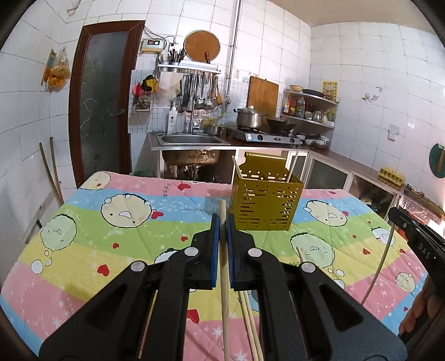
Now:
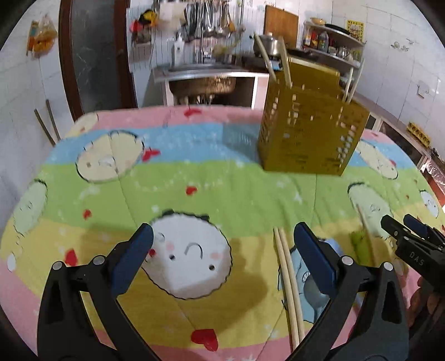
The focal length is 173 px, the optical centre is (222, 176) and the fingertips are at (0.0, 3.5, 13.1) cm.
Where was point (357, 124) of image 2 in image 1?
[294, 194]
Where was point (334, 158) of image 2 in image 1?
[279, 218]
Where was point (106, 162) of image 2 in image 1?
[125, 215]
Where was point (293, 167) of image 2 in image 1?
[250, 227]
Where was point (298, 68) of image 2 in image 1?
[255, 159]
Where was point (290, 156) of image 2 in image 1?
[247, 220]
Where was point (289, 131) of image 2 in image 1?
[245, 205]
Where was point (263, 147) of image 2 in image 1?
[231, 213]
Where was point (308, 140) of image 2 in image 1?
[258, 209]
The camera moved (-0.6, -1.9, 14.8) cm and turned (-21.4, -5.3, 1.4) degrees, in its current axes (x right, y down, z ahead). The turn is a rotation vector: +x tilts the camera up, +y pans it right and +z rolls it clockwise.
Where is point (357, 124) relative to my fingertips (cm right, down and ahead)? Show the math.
Same point in image 1: (294, 194)
Lens distortion: too large to triangulate
Depth by eye ≈ 18.6 cm
Right of the camera ≈ 19.8 cm
Down from the camera ≈ -7.6 cm
Offset = (right, down, depth) − fingertips = (19.8, -7.6, 18.6) − (0.0, 3.5, 13.1) = (19.8, -11.1, 5.5) cm
Between the fingers? no
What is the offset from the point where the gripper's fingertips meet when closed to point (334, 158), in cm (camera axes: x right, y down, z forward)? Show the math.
Same point in image 1: (279, 218)
Lens distortion: too large to triangulate
Depth by eye ≈ 22.9 cm
Right of the camera ≈ 17.7 cm
Down from the camera ≈ -3.0 cm
Offset = (right, down, depth) − fingertips = (17.7, -3.0, 22.9) − (0.0, 3.5, 13.1) = (17.7, -6.5, 9.8) cm
Between the fingers? no
